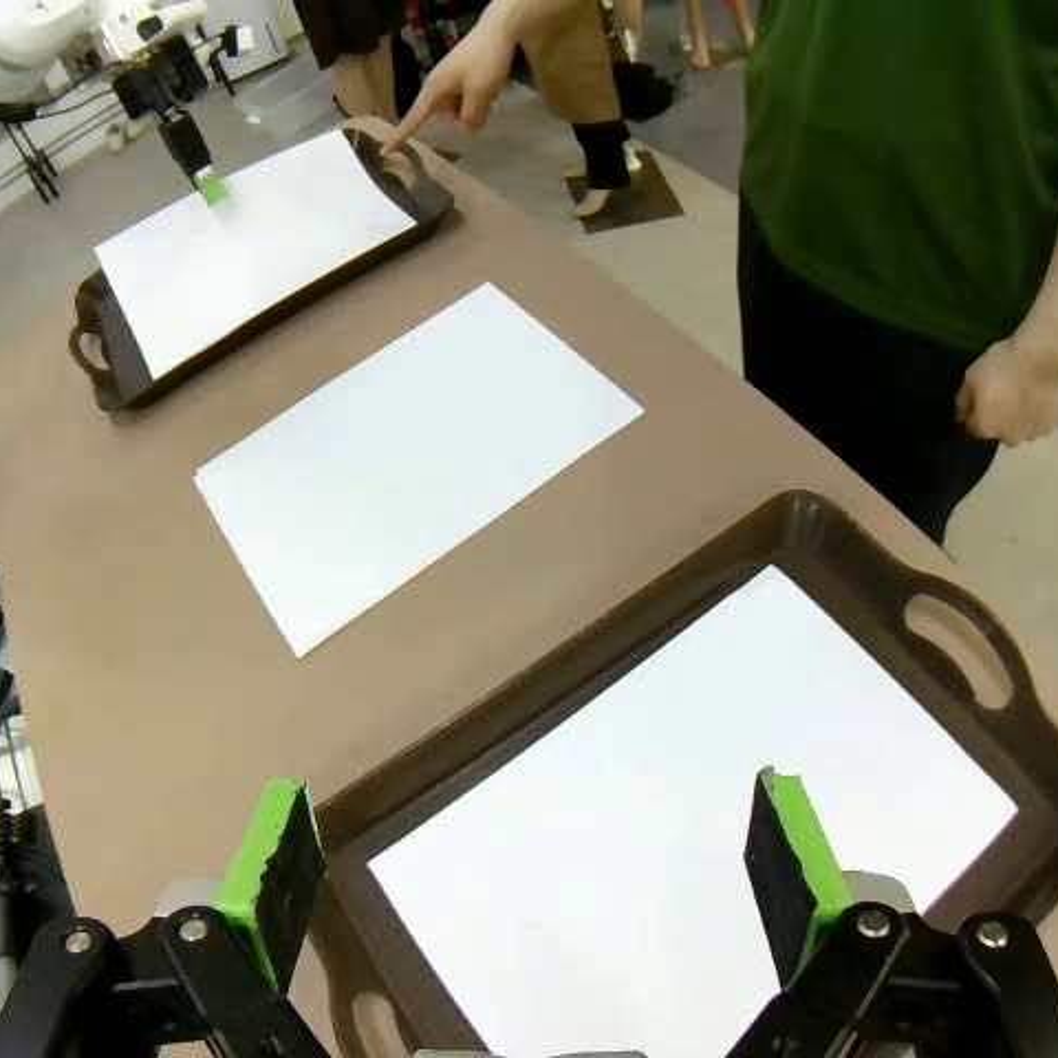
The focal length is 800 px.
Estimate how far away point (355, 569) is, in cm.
53.5
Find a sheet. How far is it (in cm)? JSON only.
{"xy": [195, 270], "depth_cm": 78.0}
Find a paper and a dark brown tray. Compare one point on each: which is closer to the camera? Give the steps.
Paper: at (428, 439), depth ≈ 58.5 cm
Dark brown tray: at (801, 534), depth ≈ 46.8 cm
Compare the depths: 46.8 < 58.5
Closer: dark brown tray
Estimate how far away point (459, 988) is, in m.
0.372
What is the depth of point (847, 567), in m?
0.452
